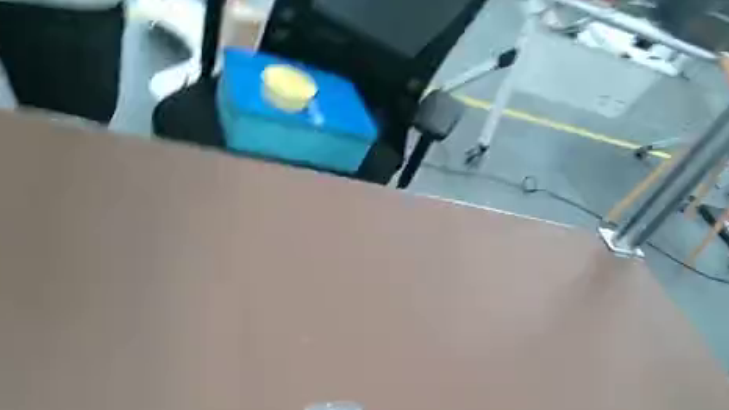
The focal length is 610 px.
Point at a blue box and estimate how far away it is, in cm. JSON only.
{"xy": [327, 135], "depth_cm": 129.6}
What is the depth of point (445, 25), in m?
1.43
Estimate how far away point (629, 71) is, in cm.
262.3
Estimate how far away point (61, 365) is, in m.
0.48
